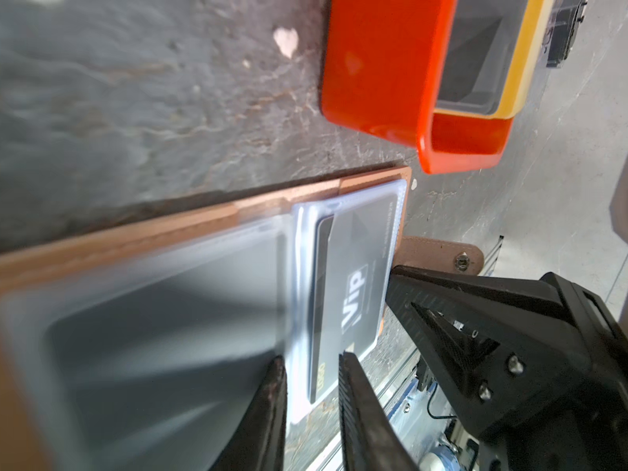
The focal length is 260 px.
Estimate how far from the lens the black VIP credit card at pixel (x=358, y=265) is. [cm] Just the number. 11.8
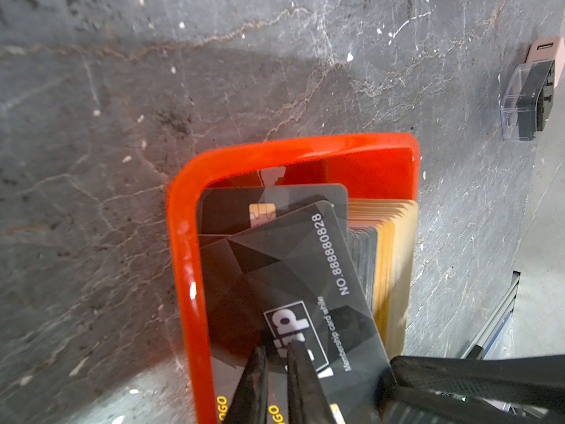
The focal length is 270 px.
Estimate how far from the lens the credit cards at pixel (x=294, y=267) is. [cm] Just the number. 8.6
